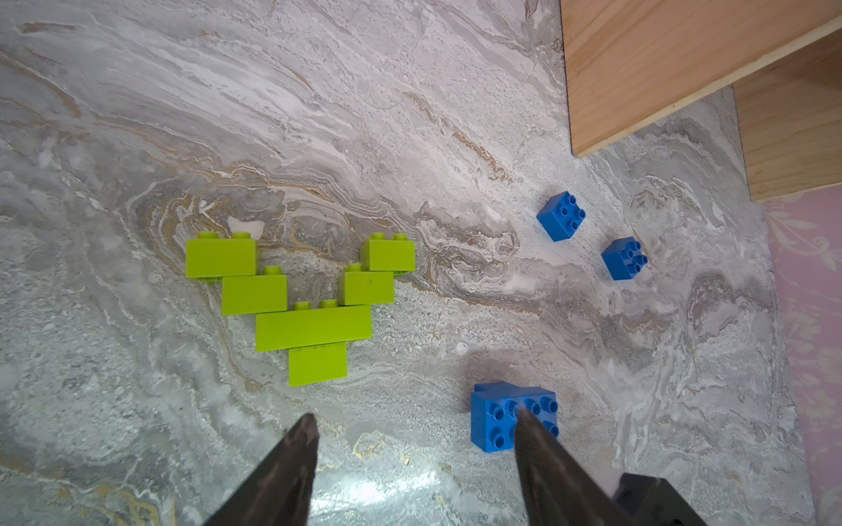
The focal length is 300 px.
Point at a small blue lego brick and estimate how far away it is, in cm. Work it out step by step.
Pixel: (559, 216)
Edge pixels: (545, 229), (577, 205)
Apparent size = sqrt((577 - 545)**2 + (229 - 205)**2) = 40 px
True size ~ 3.6 cm
Depth = focal length * true size / apparent size = 300 * 3.6 / 40 = 27.0 cm
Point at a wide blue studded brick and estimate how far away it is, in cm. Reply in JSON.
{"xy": [498, 399], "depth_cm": 20.5}
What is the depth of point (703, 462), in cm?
34.1
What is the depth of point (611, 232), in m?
0.330
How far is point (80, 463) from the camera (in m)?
0.151
